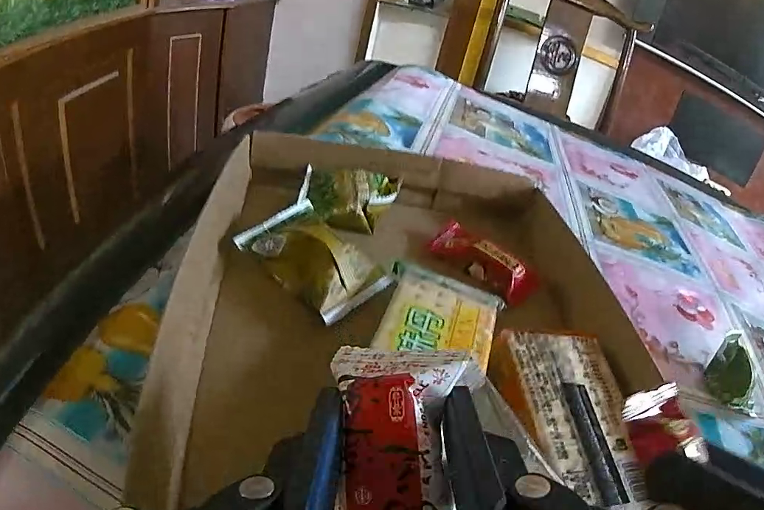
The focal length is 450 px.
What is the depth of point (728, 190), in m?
1.550
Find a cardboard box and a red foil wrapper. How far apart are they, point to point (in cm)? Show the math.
Cardboard box: at (239, 371), depth ≈ 17.6 cm
Red foil wrapper: at (484, 261), depth ≈ 25.2 cm
Difference across the image ≈ 12.4 cm
Depth difference = 25.2 - 17.6 = 7.6 cm
Straight-line distance = √(difference across the image² + depth difference²) = √(12.4² + 7.6²) = 14.5 cm
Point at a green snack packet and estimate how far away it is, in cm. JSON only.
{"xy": [730, 368], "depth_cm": 22.7}
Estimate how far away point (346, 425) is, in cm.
10.5
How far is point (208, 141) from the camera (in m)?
1.367
